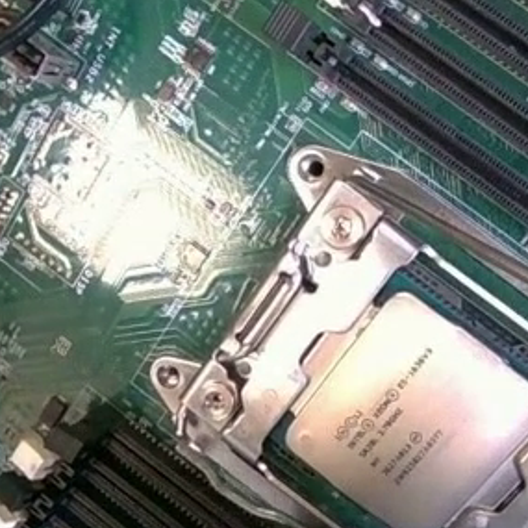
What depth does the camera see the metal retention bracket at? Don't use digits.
Fifteen centimetres
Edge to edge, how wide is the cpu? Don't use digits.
Four centimetres
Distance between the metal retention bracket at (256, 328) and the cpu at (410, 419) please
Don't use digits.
Four centimetres
